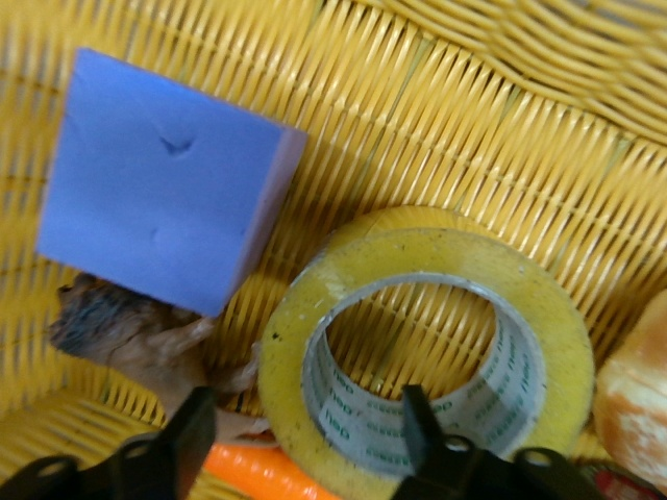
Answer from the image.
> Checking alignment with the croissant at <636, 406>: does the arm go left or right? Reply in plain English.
Right!
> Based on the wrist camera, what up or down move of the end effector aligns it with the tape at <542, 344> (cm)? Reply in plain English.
Offset is 3.6 centimeters up.
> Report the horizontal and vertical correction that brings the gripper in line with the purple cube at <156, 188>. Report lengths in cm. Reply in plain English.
Shift it 4.0 centimeters left and 8.3 centimeters up.
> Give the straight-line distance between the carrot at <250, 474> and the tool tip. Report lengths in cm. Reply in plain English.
Distance is 5.2 centimeters.
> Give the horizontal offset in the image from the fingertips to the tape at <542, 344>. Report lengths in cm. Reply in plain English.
It's 7.4 centimeters right.
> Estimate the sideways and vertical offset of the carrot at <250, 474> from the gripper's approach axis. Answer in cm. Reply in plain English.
It's 2.8 centimeters left and 4.3 centimeters down.
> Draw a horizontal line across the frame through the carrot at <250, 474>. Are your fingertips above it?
Yes.
